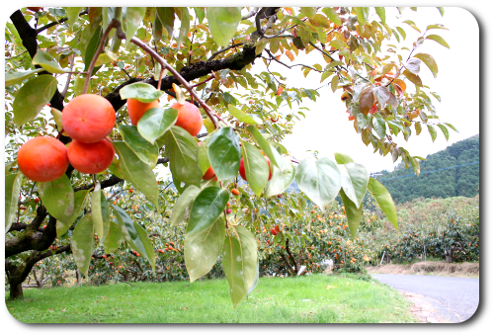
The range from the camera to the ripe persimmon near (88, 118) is 53cm.
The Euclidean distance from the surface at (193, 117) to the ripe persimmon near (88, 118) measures 15cm.
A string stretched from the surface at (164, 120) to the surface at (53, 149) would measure 18cm.
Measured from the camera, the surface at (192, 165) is 56cm away.
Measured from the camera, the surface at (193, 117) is 55cm away.
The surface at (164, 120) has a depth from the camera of 53cm.
